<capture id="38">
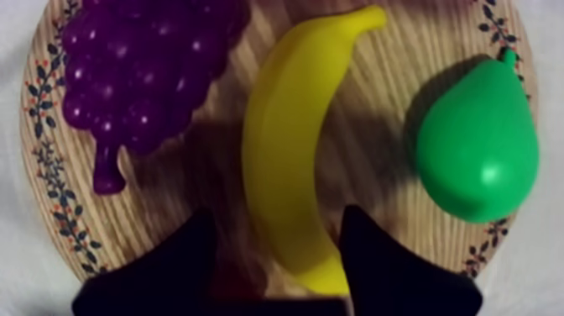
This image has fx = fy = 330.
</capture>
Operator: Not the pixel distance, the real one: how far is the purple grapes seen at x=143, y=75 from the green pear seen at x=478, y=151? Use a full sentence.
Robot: Measured in 3D, the distance from the purple grapes seen at x=143, y=75 to the green pear seen at x=478, y=151 is 12.9 cm.
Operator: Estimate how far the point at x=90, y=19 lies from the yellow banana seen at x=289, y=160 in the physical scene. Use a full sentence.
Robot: The yellow banana seen at x=289, y=160 and the point at x=90, y=19 are 9.3 cm apart.
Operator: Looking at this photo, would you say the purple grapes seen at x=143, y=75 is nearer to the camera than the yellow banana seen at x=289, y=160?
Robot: Yep
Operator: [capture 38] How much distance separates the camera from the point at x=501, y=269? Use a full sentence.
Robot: Along the camera's viewing axis, the point at x=501, y=269 is 20.9 cm out.
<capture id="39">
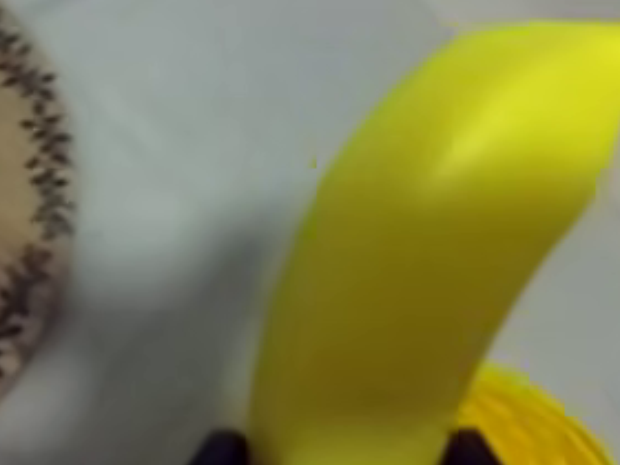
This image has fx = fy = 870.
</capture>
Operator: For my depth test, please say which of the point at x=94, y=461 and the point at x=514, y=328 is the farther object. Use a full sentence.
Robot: As for the point at x=94, y=461 and the point at x=514, y=328, the farther away is the point at x=514, y=328.
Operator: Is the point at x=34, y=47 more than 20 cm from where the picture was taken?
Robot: Yep
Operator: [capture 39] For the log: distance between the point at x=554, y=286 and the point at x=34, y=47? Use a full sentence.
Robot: The 3D distance between the point at x=554, y=286 and the point at x=34, y=47 comes to 33.1 cm.
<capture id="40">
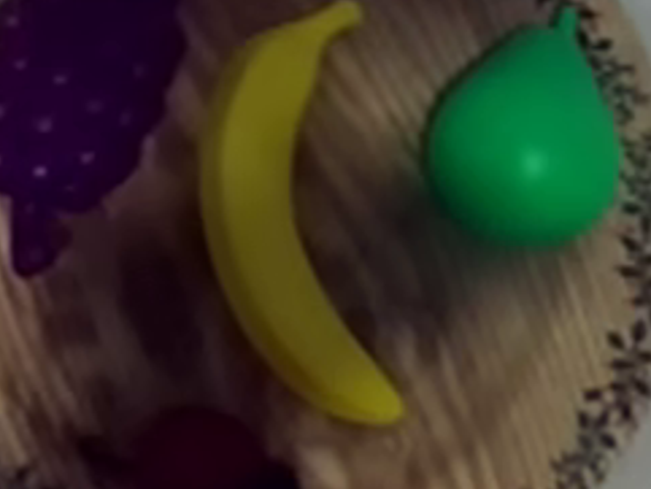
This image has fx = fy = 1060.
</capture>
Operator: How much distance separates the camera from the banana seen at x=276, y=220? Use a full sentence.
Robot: The distance between the lens and the banana seen at x=276, y=220 is 33.8 cm.
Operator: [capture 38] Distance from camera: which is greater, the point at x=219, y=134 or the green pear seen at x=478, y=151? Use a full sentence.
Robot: In terms of distance to the camera, between the point at x=219, y=134 and the green pear seen at x=478, y=151 the larger belongs to the point at x=219, y=134.
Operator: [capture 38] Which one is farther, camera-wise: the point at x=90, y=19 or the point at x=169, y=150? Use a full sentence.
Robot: Comparing the point at x=90, y=19 with the point at x=169, y=150, the object at greater depth is the point at x=169, y=150.
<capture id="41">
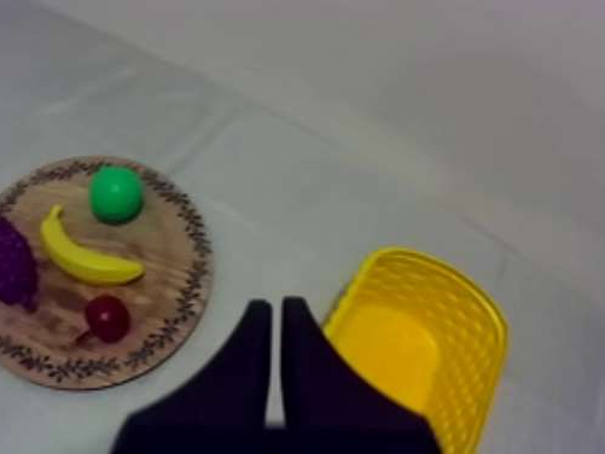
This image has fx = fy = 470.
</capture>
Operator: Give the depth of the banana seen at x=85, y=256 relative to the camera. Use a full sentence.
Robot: From where the picture was taken, the banana seen at x=85, y=256 is about 46.2 cm away.
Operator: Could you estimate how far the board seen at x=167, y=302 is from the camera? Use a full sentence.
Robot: The camera sees the board seen at x=167, y=302 at a depth of 48.4 cm.
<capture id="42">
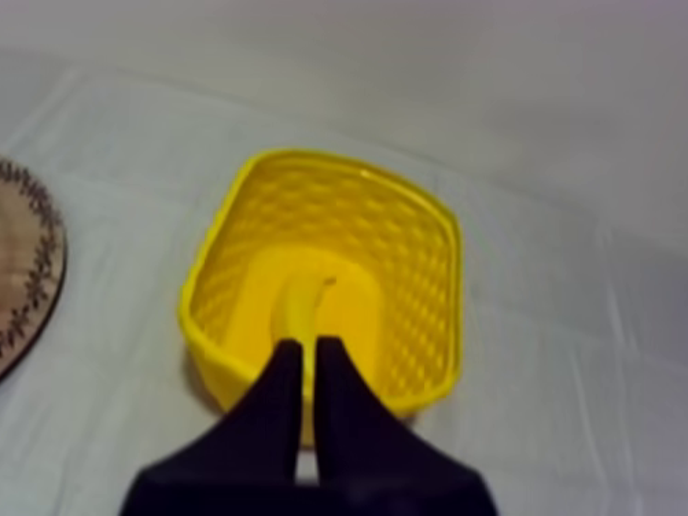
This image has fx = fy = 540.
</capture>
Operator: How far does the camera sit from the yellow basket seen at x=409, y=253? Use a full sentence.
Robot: Seen from the camera, the yellow basket seen at x=409, y=253 lies at a depth of 45.3 cm.
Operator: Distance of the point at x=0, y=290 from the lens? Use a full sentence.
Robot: Relative to the camera, the point at x=0, y=290 sits at a depth of 37.1 cm.
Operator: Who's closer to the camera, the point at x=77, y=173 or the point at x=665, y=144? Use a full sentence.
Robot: Comparing the point at x=77, y=173 with the point at x=665, y=144, the nearer to the camera is the point at x=77, y=173.
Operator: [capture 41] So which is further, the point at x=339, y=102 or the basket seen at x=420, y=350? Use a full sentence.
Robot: Between the point at x=339, y=102 and the basket seen at x=420, y=350, the greater distance from the camera belongs to the point at x=339, y=102.
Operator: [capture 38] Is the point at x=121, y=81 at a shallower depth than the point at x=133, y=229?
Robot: Yep
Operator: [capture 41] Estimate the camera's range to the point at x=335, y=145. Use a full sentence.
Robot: Measured from the camera, the point at x=335, y=145 is 68.0 cm away.
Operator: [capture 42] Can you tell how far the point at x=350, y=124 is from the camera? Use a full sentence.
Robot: Along the camera's viewing axis, the point at x=350, y=124 is 61.3 cm out.
